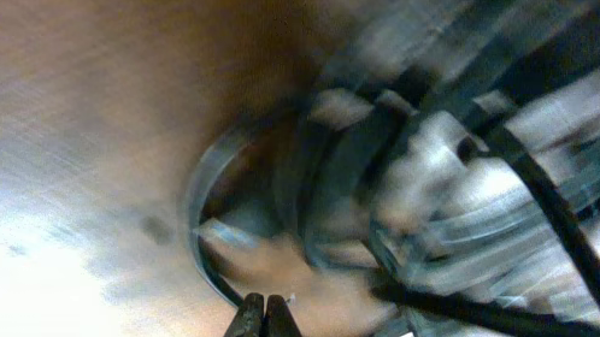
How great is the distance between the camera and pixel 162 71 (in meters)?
0.069

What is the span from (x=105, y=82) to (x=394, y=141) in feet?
0.199

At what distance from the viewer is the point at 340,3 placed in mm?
70

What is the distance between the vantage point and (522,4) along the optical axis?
7.9 centimetres

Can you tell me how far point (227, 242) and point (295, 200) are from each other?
2.0 cm

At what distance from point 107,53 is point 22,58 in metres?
0.014

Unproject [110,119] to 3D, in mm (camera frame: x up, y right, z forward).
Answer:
(9, -35, 71)

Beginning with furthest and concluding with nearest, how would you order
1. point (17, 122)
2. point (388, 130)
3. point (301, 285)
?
point (301, 285) > point (388, 130) > point (17, 122)

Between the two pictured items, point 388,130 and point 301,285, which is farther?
point 301,285

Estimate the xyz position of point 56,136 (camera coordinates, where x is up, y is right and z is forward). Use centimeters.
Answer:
(0.6, -4.6, 7.0)

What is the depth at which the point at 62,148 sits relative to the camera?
71 millimetres

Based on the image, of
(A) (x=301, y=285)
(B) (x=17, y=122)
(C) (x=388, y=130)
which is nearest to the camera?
(B) (x=17, y=122)

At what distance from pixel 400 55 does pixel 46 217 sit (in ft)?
0.262

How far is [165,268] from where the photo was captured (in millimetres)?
93

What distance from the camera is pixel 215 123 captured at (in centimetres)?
7.6

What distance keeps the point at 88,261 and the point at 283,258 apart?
0.154 ft

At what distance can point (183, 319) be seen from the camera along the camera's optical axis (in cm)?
10.4

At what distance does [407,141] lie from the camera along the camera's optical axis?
0.090 m

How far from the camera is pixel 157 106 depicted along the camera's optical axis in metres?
0.072

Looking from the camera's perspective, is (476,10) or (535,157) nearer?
(476,10)

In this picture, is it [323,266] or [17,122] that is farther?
[323,266]

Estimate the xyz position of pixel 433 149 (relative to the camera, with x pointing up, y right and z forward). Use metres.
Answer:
(0.004, 0.031, 0.093)
